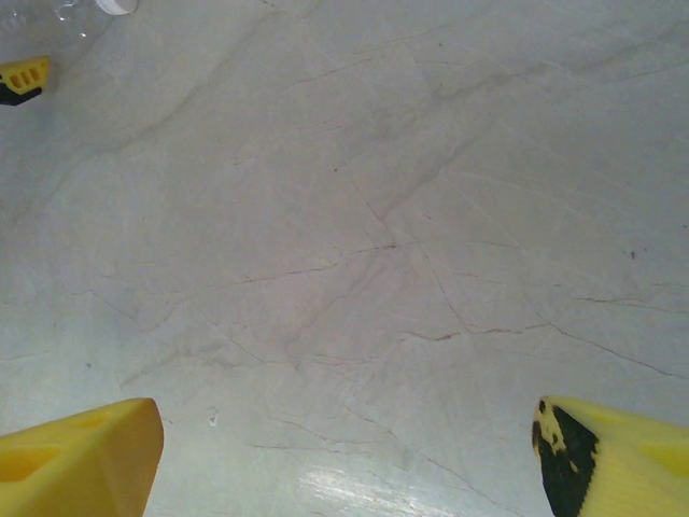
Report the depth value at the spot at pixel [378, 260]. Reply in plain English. It's roughly 9 inches from the lens.
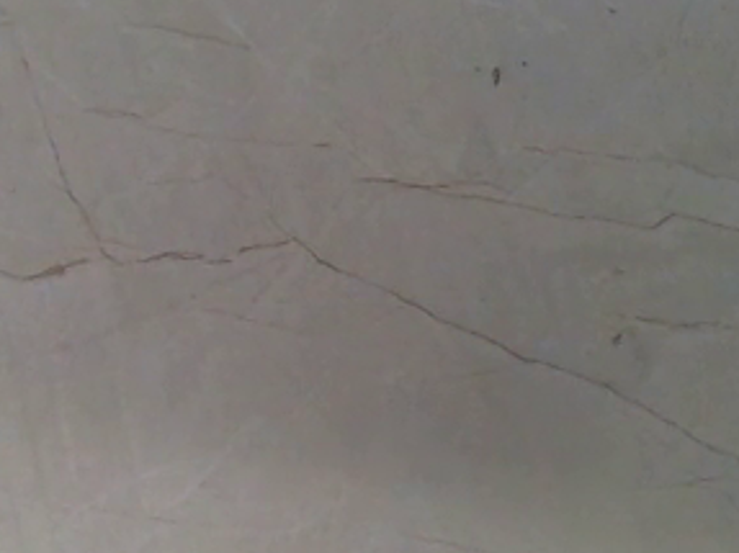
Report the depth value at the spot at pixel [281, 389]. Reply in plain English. It's roughly 7 inches from the lens.
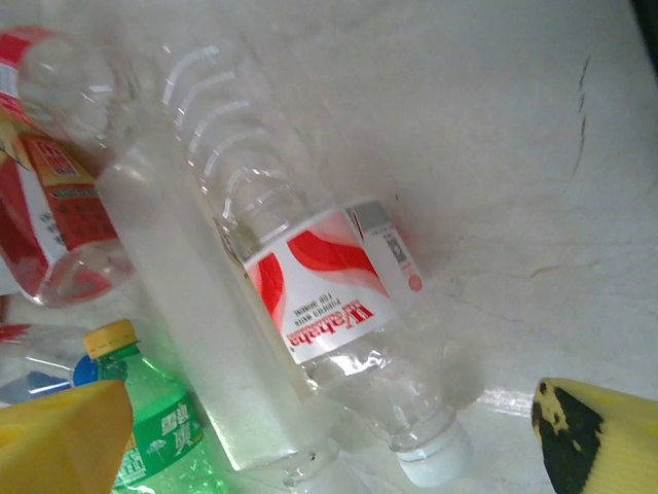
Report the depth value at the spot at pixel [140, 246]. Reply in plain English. It's roughly 8 inches from the lens.
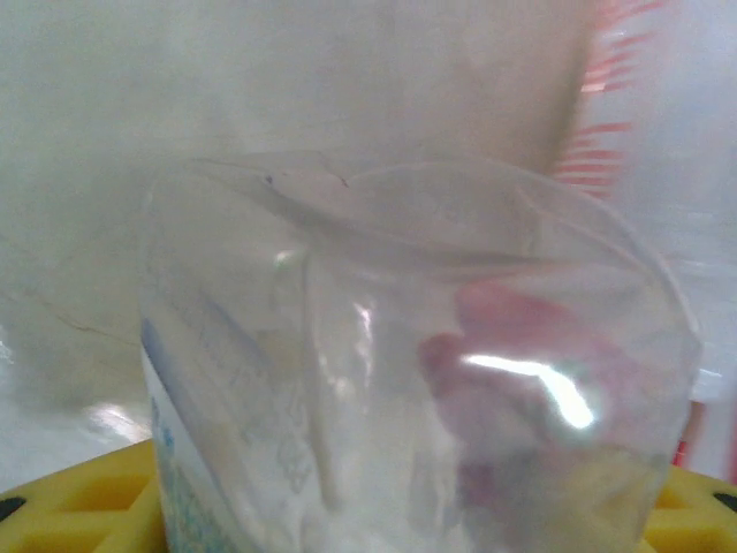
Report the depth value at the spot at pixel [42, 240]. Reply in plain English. It's roughly 3 inches from the lens.
